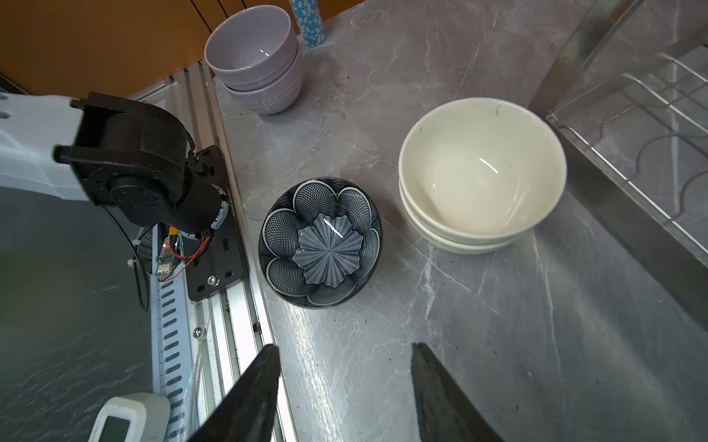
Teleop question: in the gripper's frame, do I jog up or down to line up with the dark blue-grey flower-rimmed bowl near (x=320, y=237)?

down

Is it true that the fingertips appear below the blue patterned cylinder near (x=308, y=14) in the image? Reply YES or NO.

YES

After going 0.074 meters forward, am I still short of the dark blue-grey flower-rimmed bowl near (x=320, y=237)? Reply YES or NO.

YES

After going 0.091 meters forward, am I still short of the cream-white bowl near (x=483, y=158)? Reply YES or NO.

YES

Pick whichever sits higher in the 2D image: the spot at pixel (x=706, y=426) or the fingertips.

the fingertips

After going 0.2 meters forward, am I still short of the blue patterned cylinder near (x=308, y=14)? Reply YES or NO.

YES

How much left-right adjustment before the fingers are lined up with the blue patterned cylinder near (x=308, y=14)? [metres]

0.061 left

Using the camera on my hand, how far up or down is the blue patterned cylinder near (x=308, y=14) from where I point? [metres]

0.175 up

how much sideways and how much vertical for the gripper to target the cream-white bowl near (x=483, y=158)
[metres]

0.128 right and 0.028 up

